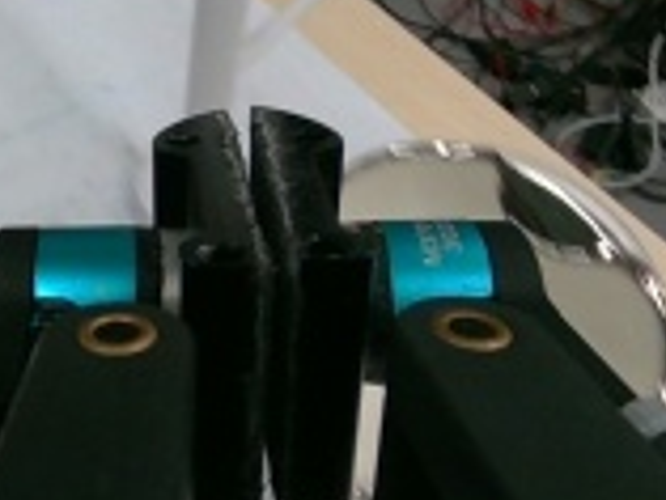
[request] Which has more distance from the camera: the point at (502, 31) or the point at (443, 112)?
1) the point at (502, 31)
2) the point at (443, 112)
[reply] 1
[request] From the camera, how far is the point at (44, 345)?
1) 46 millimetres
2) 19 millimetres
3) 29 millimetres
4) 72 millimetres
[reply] 4
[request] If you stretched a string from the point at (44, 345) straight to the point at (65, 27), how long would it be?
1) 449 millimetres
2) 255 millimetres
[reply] 1
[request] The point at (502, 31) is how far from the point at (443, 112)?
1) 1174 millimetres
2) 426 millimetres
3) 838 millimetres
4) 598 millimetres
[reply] 1
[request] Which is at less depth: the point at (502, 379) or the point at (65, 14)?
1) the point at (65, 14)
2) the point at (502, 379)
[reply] 2
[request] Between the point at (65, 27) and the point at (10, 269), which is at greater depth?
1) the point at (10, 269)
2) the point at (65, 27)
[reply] 2
